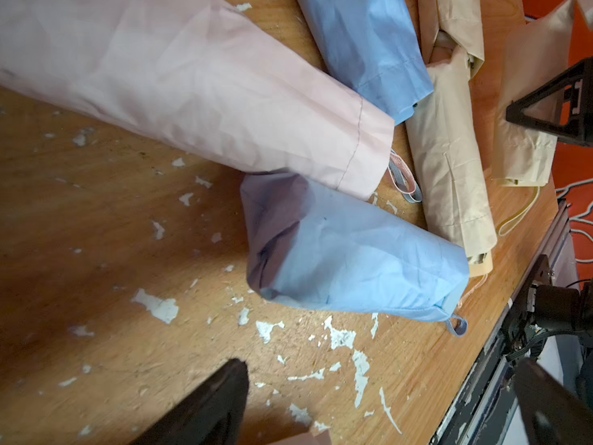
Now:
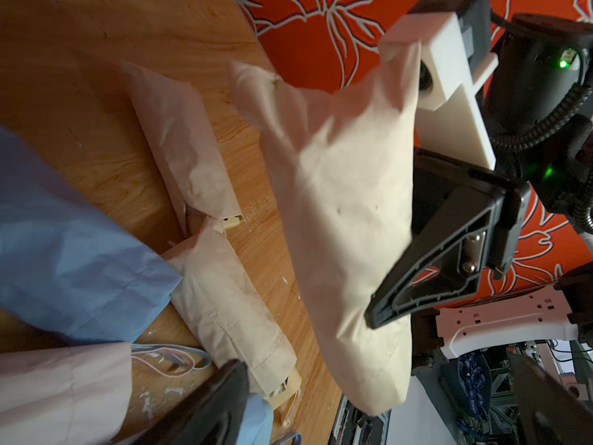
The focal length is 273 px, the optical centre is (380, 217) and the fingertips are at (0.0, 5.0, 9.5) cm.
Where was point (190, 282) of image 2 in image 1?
[437, 98]
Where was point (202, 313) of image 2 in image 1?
[436, 139]
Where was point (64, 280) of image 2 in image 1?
[370, 21]
